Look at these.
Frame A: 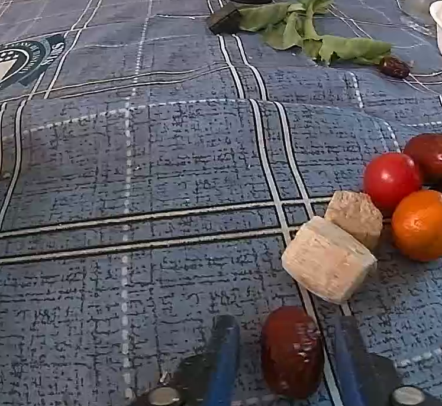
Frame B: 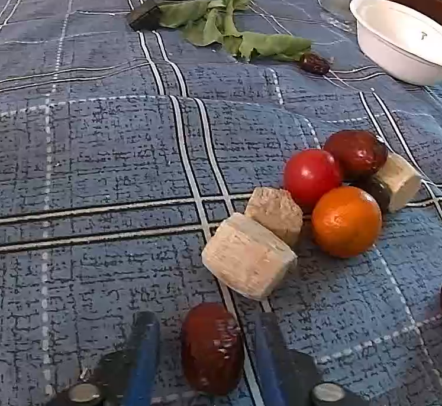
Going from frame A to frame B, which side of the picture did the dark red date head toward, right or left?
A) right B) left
B)
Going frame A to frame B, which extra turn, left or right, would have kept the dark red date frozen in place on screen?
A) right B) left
B)
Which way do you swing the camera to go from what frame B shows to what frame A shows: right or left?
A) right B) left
B)
